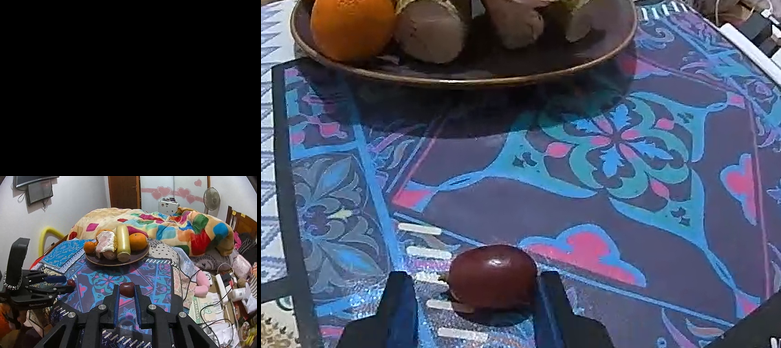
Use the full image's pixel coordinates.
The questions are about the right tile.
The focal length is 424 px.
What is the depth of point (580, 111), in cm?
18.7
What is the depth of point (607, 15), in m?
0.22
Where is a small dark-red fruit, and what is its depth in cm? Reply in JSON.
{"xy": [491, 276], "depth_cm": 11.7}
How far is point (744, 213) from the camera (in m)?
0.15
